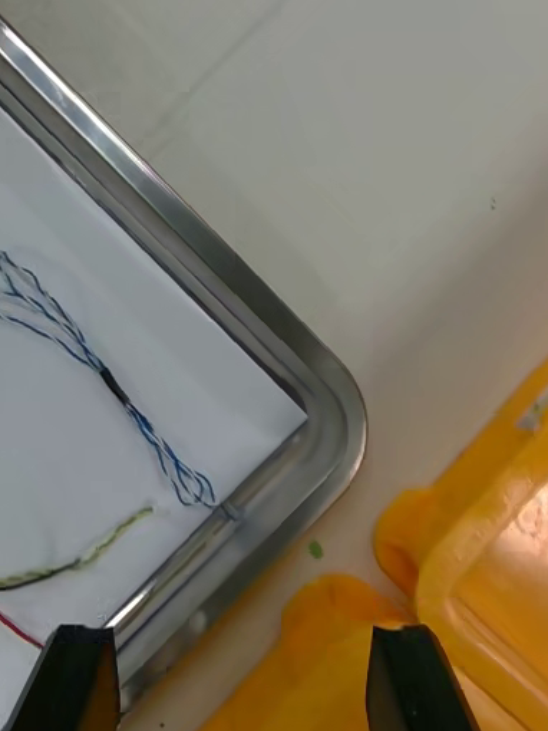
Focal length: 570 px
From the lens, the spot at pixel (177,727) is about 10.4 inches away.
The camera sees the spot at pixel (154,175) at a depth of 8.8 inches.
From the look of it, the spot at pixel (413,365) is 11.0 inches from the camera.
The image puts the spot at pixel (75,299) at a depth of 9.8 inches.
The direct distance between the spot at pixel (75,299) and the spot at pixel (154,175) works out to 2.6 inches.
The distance between the lens and the spot at pixel (521,661) is 11.5 inches.
